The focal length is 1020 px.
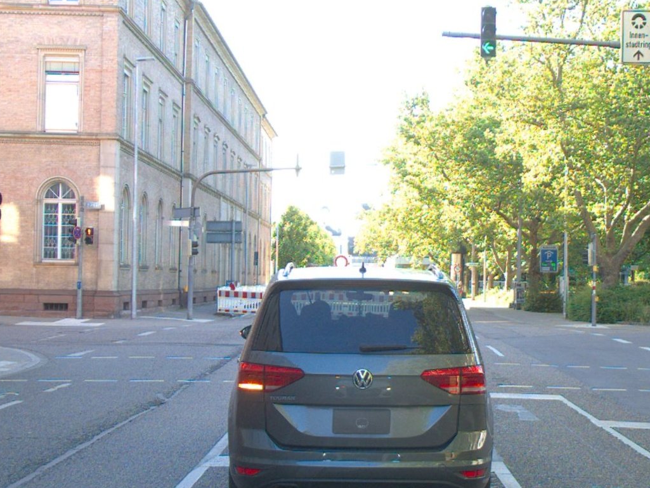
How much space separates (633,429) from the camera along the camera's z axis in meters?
10.9

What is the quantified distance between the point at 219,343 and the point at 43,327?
26.3 ft

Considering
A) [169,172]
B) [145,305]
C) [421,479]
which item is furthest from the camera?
[169,172]

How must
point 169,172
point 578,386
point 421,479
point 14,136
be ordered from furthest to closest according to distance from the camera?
point 169,172 → point 14,136 → point 578,386 → point 421,479

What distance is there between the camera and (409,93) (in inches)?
2450

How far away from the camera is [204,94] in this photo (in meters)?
52.4

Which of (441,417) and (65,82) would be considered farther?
(65,82)

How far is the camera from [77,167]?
117 feet

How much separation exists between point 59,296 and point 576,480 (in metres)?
29.7

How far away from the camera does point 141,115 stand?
130 ft

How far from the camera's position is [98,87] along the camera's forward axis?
117ft

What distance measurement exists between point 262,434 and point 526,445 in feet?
13.7

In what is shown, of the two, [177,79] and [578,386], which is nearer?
[578,386]

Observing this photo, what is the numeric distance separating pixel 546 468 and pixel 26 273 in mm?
29688

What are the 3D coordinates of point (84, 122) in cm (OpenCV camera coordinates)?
(-822, -398, 3571)

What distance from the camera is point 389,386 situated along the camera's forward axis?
603cm

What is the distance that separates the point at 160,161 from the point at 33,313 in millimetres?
9393

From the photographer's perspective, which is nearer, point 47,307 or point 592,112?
point 47,307

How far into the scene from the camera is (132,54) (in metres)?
38.0

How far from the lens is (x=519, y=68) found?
1545 inches

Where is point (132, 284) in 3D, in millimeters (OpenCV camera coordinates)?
(-7097, 1442, 38162)

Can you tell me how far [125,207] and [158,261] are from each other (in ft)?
20.1

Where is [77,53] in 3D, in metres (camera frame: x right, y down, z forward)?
(-8.51, -6.22, 35.82)
